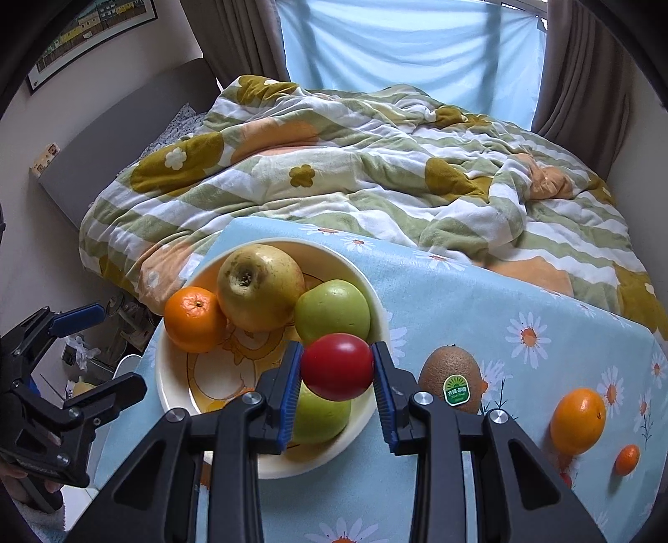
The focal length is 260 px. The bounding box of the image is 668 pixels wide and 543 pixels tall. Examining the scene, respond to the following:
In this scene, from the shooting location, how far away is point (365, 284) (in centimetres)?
19.2

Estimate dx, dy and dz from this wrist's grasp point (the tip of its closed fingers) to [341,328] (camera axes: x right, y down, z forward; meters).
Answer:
(0.003, -0.008, 0.035)

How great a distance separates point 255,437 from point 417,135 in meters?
0.898

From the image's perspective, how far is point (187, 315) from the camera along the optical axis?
0.584 feet

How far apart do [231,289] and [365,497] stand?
0.608ft

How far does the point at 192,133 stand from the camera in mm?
730

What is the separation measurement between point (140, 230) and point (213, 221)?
9.85 inches

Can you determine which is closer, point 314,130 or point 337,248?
point 337,248

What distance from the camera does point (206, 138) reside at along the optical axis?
0.610 metres

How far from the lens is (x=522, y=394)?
0.160m

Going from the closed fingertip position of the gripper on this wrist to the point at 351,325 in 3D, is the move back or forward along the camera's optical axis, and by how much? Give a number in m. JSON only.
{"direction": "forward", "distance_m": 0.036}

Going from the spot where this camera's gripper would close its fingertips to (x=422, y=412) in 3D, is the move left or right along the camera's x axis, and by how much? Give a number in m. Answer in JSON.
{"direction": "right", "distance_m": 0.027}

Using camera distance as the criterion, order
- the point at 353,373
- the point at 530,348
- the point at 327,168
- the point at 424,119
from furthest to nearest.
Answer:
the point at 424,119 → the point at 327,168 → the point at 530,348 → the point at 353,373

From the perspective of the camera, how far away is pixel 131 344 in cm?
99.6

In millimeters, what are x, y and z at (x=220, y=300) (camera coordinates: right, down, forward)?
(-88, 11, 184)

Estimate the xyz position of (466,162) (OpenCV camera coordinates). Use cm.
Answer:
(37.5, -34.8, 59.9)

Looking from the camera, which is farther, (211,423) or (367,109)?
(367,109)

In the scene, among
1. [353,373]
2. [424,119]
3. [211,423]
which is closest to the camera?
[211,423]

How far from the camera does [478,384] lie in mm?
148

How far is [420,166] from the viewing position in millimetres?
527

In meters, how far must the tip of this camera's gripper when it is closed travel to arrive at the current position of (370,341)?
0.054

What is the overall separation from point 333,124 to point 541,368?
76.9 cm

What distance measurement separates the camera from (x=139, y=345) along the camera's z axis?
3.035 feet

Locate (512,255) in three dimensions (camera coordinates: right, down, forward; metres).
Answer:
(0.365, -0.061, 0.432)

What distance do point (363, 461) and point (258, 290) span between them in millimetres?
148

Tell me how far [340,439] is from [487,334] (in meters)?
0.150

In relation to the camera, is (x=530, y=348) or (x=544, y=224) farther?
(x=544, y=224)
